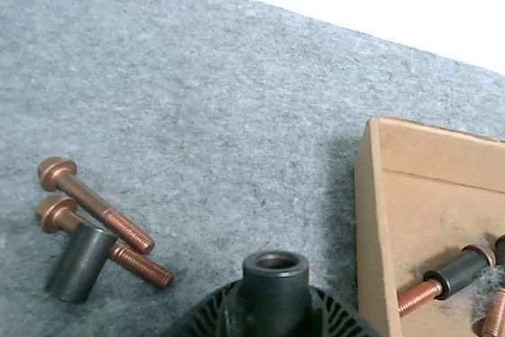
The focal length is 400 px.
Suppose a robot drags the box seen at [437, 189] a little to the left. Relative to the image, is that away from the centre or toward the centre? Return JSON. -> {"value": "toward the centre"}
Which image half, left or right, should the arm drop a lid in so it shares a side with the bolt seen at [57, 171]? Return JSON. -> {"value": "left"}
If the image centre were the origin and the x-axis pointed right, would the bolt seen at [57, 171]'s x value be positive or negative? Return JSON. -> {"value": "negative"}
